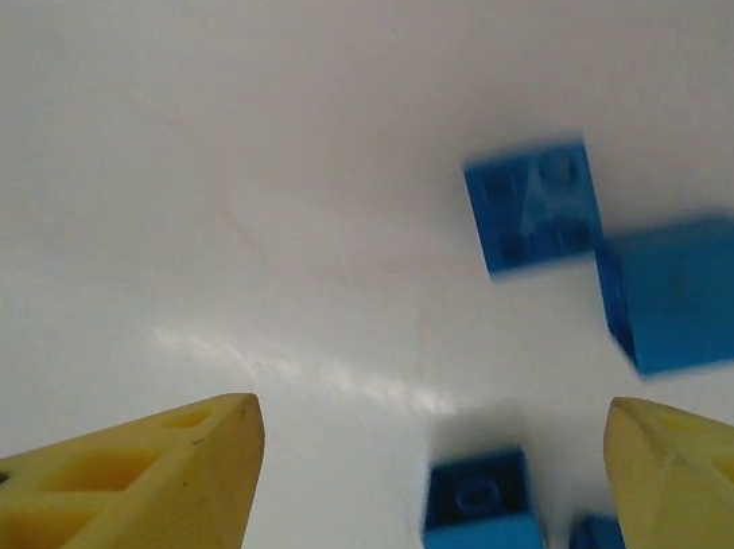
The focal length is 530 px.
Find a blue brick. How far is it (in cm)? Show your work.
Pixel: (484, 507)
Opposite edges: (427, 501), (534, 501)
Apparent span = 534 - 427 = 107 px
Real span ≈ 3.2 cm
Distance = focal length * real span / apparent span = 530 * 3.2 / 107 = 15.9 cm
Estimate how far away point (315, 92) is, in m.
0.16
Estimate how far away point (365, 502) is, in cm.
17.8
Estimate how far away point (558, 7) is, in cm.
14.7
